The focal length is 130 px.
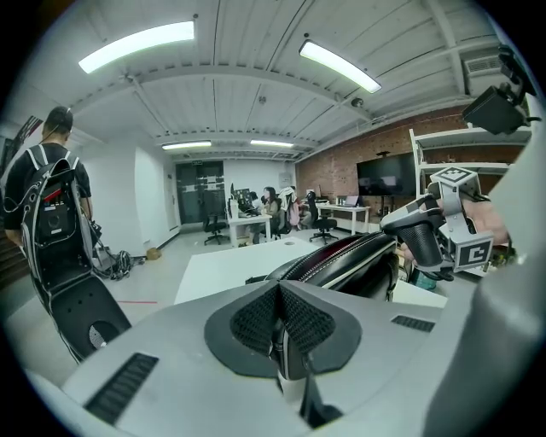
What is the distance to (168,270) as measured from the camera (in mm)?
1703

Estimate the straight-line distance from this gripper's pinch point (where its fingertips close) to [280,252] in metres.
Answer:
0.497

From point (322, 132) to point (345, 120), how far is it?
812mm

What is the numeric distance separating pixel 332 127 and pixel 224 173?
3575 mm

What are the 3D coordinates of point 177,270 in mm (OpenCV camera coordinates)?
(-1577, 813, 1703)

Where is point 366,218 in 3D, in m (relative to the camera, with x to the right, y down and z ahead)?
(1.961, -0.024, 2.504)

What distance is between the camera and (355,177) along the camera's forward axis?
9.226 ft

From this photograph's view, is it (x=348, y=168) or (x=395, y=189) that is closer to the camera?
(x=395, y=189)

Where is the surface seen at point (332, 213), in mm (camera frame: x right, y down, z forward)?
(1626, -181, 3597)

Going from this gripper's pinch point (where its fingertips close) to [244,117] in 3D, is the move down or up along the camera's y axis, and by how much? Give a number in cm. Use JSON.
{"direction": "up", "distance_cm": 225.9}

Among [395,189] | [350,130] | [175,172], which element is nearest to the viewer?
[395,189]

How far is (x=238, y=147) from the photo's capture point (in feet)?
11.786

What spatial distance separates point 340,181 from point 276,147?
2.332 m

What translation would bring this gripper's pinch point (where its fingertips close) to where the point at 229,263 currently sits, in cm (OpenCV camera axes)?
(-20.1, 12.5, 39.4)

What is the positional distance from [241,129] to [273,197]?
85.06 inches

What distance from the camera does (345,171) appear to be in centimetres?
304.7

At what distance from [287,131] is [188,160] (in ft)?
10.565

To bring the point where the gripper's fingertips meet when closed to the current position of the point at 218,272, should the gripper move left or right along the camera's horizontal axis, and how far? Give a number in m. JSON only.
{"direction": "left", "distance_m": 0.215}

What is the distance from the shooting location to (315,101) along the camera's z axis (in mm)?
1880

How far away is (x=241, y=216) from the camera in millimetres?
1803

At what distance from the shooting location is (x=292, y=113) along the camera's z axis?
230.9 cm

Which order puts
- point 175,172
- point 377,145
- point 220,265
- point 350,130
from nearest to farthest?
point 220,265 < point 377,145 < point 350,130 < point 175,172

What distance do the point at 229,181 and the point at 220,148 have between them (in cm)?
115.3

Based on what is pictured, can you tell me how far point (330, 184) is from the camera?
3614 mm

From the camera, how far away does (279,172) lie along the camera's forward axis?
484.9 centimetres
